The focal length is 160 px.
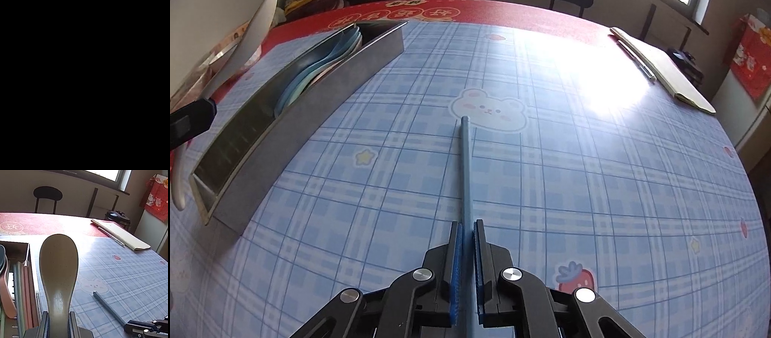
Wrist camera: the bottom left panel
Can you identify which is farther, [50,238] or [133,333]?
[133,333]

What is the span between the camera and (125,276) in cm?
40.3

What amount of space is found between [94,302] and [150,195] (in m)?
1.996

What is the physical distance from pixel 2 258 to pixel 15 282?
49 millimetres

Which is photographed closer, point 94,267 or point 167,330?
point 167,330

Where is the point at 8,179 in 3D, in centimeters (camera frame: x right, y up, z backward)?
(-56.0, 60.5, -104.7)

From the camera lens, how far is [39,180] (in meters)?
1.200

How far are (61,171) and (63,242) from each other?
1.347 metres

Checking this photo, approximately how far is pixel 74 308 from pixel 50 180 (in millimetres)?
1278

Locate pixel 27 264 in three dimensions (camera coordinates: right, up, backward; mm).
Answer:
(-111, -19, -300)

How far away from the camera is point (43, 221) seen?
56.0cm

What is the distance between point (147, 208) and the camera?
1.907 m

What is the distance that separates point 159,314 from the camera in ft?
1.030

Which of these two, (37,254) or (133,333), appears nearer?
(133,333)

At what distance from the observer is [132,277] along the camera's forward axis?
41.4 centimetres

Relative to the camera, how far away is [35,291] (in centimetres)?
20.1

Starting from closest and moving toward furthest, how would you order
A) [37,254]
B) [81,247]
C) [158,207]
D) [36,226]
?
[37,254]
[81,247]
[36,226]
[158,207]

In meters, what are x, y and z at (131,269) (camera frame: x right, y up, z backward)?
(0.141, -0.043, -0.452)

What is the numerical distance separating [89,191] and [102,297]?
1445 mm

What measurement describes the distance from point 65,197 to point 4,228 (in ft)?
3.659

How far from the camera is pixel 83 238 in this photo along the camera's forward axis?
20.91 inches

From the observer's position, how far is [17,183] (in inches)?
43.67

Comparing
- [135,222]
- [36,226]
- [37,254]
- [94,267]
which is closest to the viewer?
[37,254]
